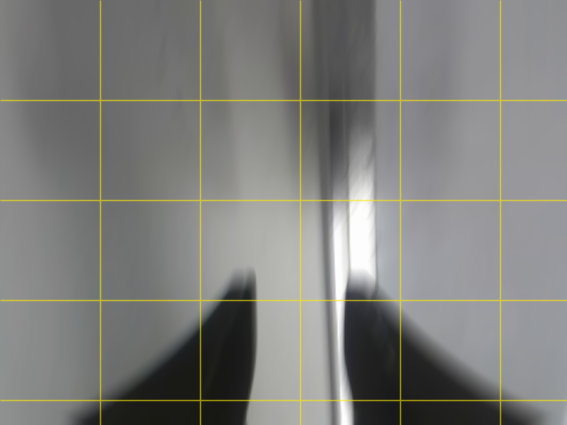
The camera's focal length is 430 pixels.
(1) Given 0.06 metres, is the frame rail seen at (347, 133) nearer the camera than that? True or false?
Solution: False
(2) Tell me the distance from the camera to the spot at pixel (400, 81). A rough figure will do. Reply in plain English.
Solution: Depth: 0.15 metres.
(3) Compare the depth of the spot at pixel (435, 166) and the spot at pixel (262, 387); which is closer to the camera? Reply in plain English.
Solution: the spot at pixel (435, 166)
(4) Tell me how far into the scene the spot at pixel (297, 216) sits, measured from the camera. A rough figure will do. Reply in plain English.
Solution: It's roughly 0.16 metres from the lens.
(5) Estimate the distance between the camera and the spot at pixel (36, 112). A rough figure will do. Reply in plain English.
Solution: It's roughly 0.15 metres from the lens.
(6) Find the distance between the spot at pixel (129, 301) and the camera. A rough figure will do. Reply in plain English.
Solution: It's roughly 0.17 metres from the lens.
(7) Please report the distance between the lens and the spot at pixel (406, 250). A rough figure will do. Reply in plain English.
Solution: It's about 0.17 metres away.
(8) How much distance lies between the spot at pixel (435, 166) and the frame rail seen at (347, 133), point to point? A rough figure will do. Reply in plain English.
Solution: 0.03 metres or so.
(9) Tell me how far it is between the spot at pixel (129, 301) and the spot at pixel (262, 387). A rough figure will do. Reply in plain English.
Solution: About 0.07 metres.
